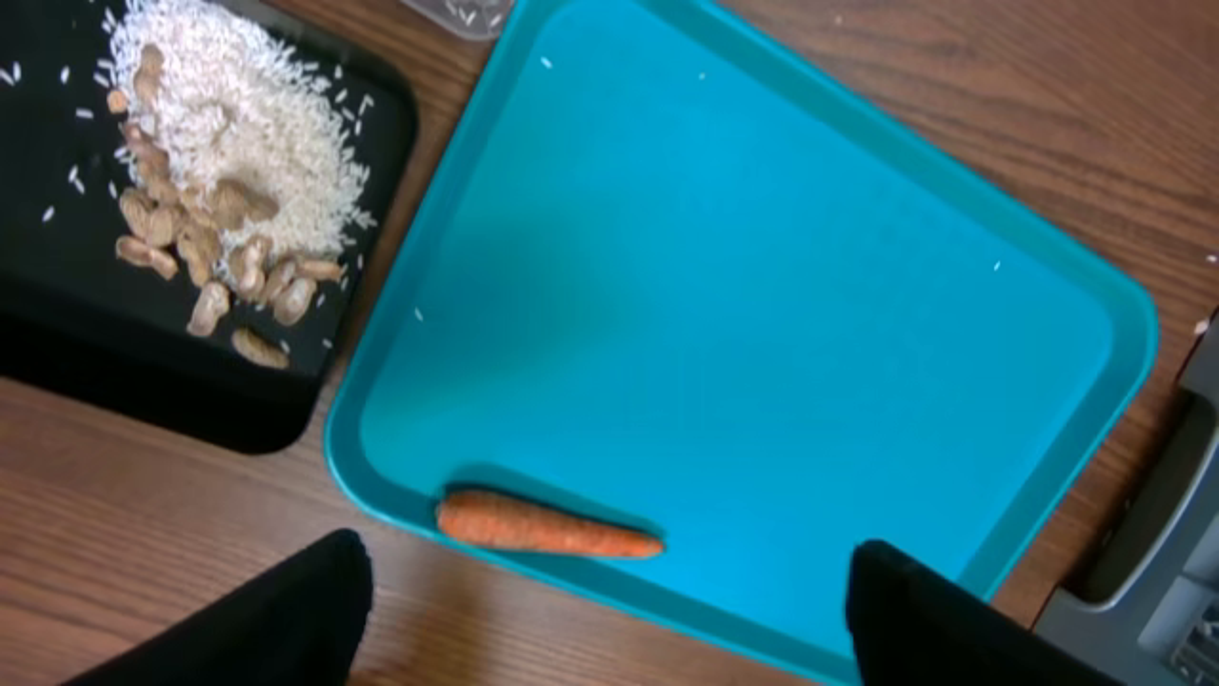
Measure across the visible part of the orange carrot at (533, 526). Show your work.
Real size ≈ 12.9 cm
Endpoints: (437, 511), (662, 548)
Size in pixels = sqrt((662 - 437)^2 + (548 - 511)^2) = 228 px
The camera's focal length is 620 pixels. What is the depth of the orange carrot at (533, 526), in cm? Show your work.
Depth = focal length * real size / size in pixels = 620 * 12.9 / 228 = 35.1 cm
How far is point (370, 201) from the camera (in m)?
0.293
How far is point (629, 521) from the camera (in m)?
0.362
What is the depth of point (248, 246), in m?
0.286
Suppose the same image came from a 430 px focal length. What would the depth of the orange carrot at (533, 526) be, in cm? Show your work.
Depth = focal length * real size / size in pixels = 430 * 12.9 / 228 = 24.3 cm
